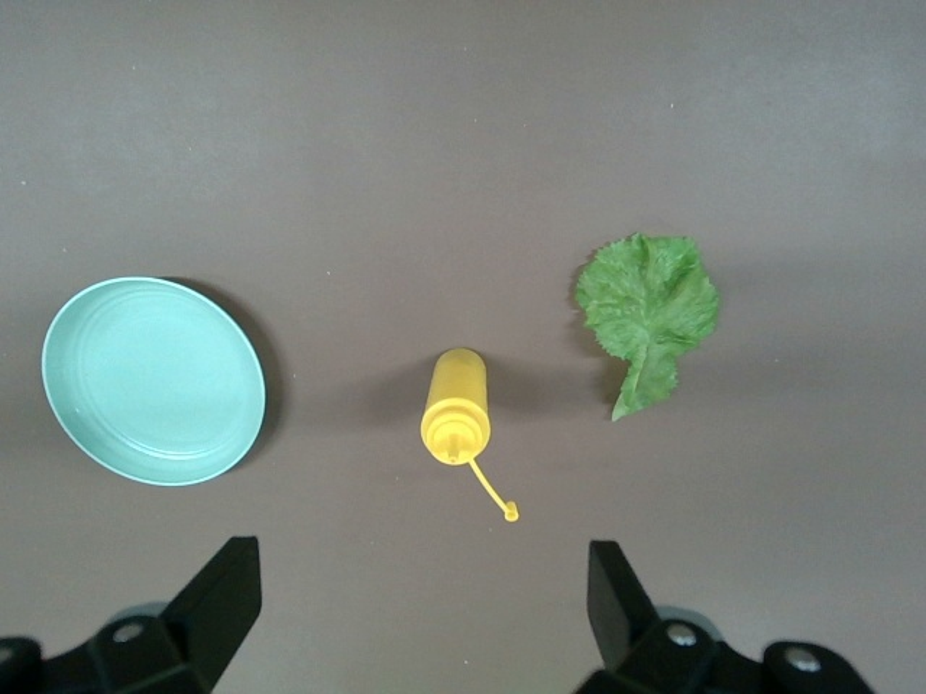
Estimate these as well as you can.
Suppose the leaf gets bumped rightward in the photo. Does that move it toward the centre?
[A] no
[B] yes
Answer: [A] no
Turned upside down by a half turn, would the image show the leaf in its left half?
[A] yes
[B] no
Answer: [A] yes
